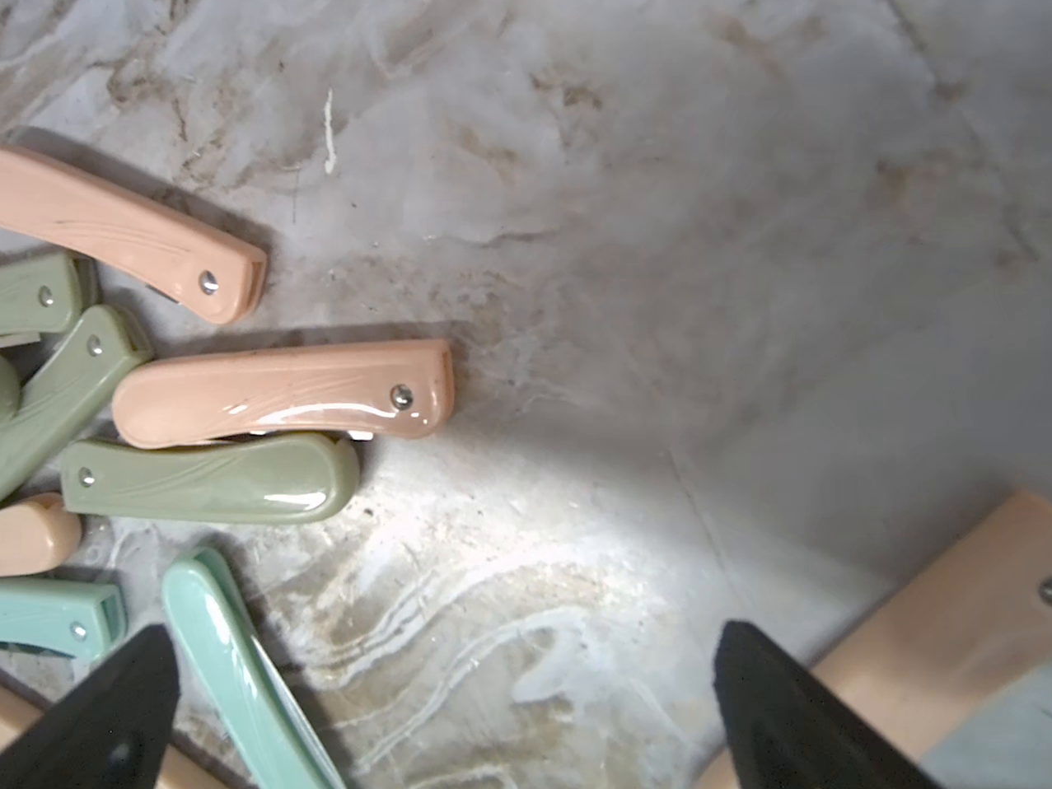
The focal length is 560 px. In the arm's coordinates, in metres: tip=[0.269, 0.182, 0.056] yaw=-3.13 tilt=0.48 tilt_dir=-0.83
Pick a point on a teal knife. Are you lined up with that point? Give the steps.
Teal knife: at (235, 675)
Where the gripper would land: (509, 543)
Gap right in the image ~ -0.076 m
Gap up in the image ~ -0.044 m
Image right, in the arm's axes = (cos(yaw), sin(yaw)) = (cos(-3.13), sin(-3.13)) = (-1.000, -0.012)
Image up, in the arm's axes = (-sin(yaw), cos(yaw)) = (0.012, -1.000)
Move = gap right * image right + gap up * image up = -0.076 * (-1.000, -0.012) + (-0.044) * (0.012, -1.000) = (0.075, 0.045) m
New position = tip + move = (0.269, 0.182) + (0.075, 0.045) = (0.344, 0.227) m
Distance to move = sqrt(0.075**2 + 0.045**2) = 0.087 m
Lined up (within 0.02 m)? 0.087 >= 0.02, so no
